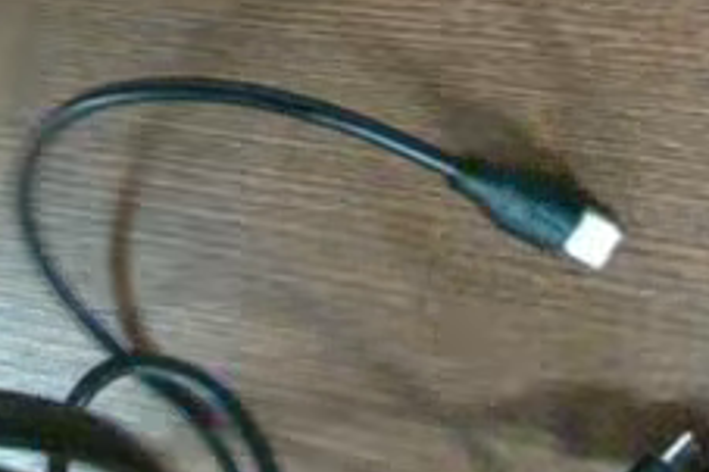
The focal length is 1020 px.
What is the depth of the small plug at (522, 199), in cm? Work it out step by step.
True size ≈ 2.7 cm
Edges: (457, 172), (618, 241)
Size in the image = √((618 - 457)² + (241 - 172)²) = 175 px
Distance from the camera = focal length × true size / size in the image = 1020 × 2.7 / 175 = 15.7 cm
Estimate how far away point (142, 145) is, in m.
0.193
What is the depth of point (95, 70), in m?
0.195
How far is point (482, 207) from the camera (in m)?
0.168
